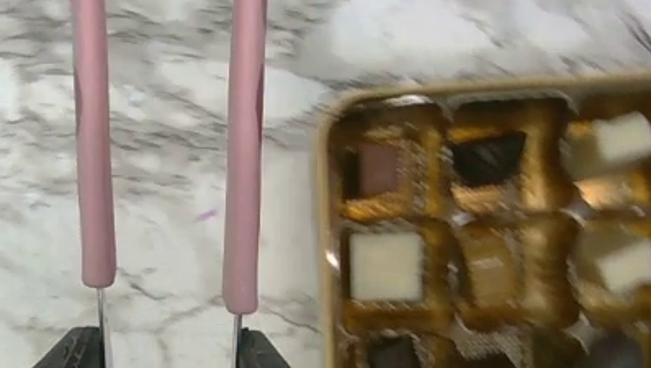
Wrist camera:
> Please tell me the depth of the surface at (362, 352) as seen from the camera.
Maybe 29.6 centimeters.
> which is nearer, the surface at (172, 133) or the surface at (635, 108)
The surface at (635, 108) is closer.
> please estimate depth for the surface at (540, 43)
Somewhere near 33.1 centimeters.
> Please tell me the depth of the surface at (632, 291) as seen from the camera.
I'd say 28.0 centimeters.
> Is the camera more than 60 centimeters away from the surface at (267, 157)? Reply YES or NO.
NO
